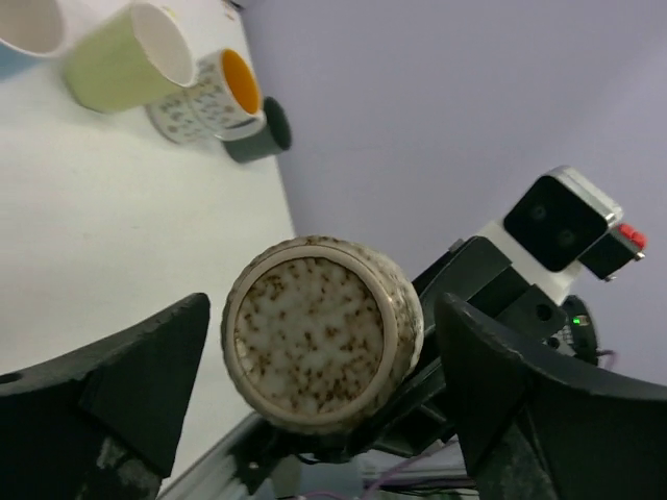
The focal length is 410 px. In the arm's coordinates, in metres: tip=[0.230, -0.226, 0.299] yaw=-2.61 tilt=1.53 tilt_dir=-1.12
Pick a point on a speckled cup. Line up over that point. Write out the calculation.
Speckled cup: pixel (323, 328)
Spot straight below the gripper: (317, 320)
Error right in the image ≈ -0.005 m
Error up in the image ≈ -0.006 m
Image right, in the arm's axes = (cos(yaw), sin(yaw)) = (cos(-2.61), sin(-2.61)) = (-0.862, -0.507)
Image up, in the arm's axes = (-sin(yaw), cos(yaw)) = (0.507, -0.862)
Move = error right × image right + error up × image up = -0.005 × (-0.862, -0.507) + (-0.006) × (0.507, -0.862) = (0.001, 0.008) m
New position = tip + move = (0.230, -0.226) + (0.001, 0.008) = (0.231, -0.218) m
Distance to move = √(0.001² + 0.008²) = 0.008 m
Already lined up (within 0.02 m)? 0.008 < 0.02, so yes
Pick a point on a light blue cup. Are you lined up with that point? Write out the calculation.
Light blue cup: pixel (31, 23)
Spot straight below the gripper: (317, 320)
Error right in the image ≈ -0.090 m
Error up in the image ≈ 0.249 m
Image right, in the arm's axes = (cos(yaw), sin(yaw)) = (cos(-2.61), sin(-2.61)) = (-0.862, -0.507)
Image up, in the arm's axes = (-sin(yaw), cos(yaw)) = (0.507, -0.862)
Move = error right × image right + error up × image up = -0.090 × (-0.862, -0.507) + 0.249 × (0.507, -0.862) = (0.204, -0.169) m
New position = tip + move = (0.230, -0.226) + (0.204, -0.169) = (0.434, -0.395) m
Distance to move = √(0.204² + (-0.169)²) = 0.265 m
Lined up (within 0.02 m)? 0.265 ≥ 0.02, so no
